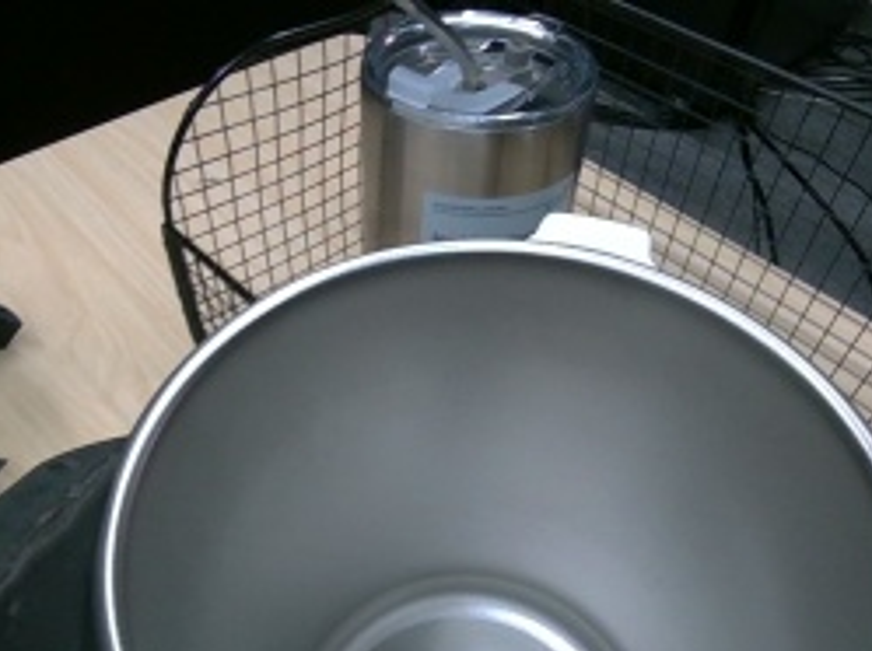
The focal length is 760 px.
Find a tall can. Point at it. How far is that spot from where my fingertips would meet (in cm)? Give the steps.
Where the fingertips would meet: at (486, 463), depth: about 11.2 cm
Tall can: at (471, 148), depth: about 25.7 cm
Forward = object depth - fingertip depth = 25.7 - 11.2 = 14.5 cm
Right of the fingertips: about 0.6 cm
Down from the fingertips: about -9.8 cm
Distance = sqrt(forward^2 + right^2 + down^2) = sqrt(14.5^2 + 0.6^2 + (-9.8)^2) = 17.5 cm
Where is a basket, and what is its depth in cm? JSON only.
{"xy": [817, 208], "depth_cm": 158.4}
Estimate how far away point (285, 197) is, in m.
0.509
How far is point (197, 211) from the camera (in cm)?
49.7
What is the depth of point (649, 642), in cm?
10.6
